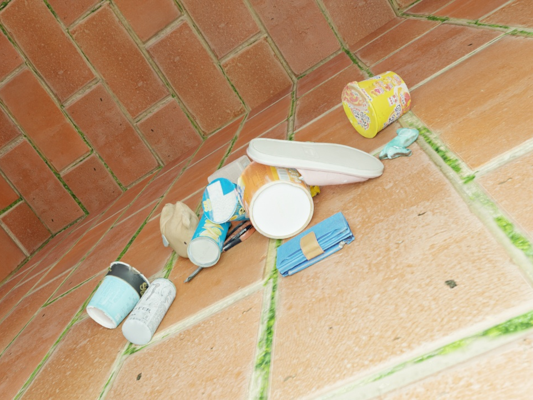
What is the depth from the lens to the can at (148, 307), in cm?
99.6
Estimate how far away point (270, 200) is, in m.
0.932
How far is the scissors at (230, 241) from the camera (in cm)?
112.0
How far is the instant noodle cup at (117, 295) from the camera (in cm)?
114.6
